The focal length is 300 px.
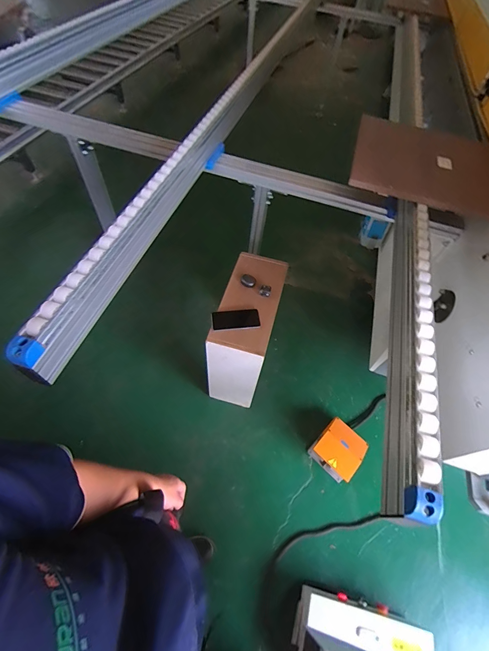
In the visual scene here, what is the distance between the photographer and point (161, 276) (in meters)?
1.75

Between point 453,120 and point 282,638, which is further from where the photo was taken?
point 453,120

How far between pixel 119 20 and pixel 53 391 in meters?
2.41

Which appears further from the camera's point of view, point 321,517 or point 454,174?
point 321,517

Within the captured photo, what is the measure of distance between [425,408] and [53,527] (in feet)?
1.81

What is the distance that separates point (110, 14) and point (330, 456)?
275.0cm

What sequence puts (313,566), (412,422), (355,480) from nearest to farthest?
(412,422)
(313,566)
(355,480)

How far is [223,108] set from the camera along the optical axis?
1091 mm

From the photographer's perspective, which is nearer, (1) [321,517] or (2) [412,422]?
(2) [412,422]

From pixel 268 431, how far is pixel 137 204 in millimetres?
1057

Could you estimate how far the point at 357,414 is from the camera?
1.42 meters

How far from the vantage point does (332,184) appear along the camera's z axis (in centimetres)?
105.7

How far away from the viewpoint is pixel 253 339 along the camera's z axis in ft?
3.30

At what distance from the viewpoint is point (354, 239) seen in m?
2.00

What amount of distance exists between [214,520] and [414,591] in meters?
0.76

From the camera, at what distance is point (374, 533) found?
1.17 metres

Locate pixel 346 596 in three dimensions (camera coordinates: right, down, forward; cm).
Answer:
(34.3, 91.6, 101.6)

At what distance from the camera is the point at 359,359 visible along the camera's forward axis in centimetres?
164.1

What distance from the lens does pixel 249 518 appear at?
1.18m

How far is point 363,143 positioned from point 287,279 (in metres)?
1.00

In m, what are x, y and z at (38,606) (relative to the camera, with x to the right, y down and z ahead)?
(-0.131, 0.179, 0.191)

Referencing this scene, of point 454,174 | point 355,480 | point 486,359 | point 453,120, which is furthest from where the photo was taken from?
point 453,120

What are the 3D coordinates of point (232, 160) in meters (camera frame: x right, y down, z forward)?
(-0.046, -0.611, 1.116)
